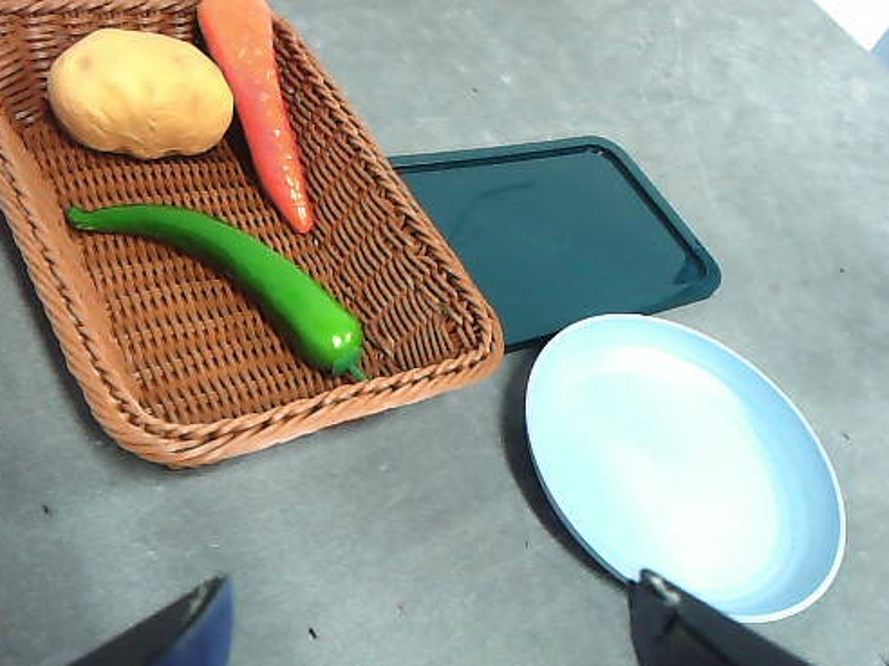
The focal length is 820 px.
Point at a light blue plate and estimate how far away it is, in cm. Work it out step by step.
Pixel: (683, 466)
Opposite edges: (525, 409), (844, 519)
Size in the image = √((844 - 525)² + (519 - 409)²) = 337 px
Actual size ≈ 19.6 cm
Distance from the camera = focal length × actual size / size in the image = 820 × 19.6 / 337 = 47.7 cm
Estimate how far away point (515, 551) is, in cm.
41.2
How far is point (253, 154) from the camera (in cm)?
45.8
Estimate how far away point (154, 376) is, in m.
0.387
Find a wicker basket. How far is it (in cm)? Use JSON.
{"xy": [134, 403], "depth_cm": 31.1}
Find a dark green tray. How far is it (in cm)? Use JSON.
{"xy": [557, 233], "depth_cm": 56.5}
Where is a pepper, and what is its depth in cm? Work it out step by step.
Pixel: (266, 275)
Opposite edges: (119, 206), (363, 347)
Size in the image = √((363 - 119)² + (347 - 206)²) = 282 px
Actual size ≈ 14.5 cm
Distance from the camera = focal length × actual size / size in the image = 820 × 14.5 / 282 = 42.2 cm
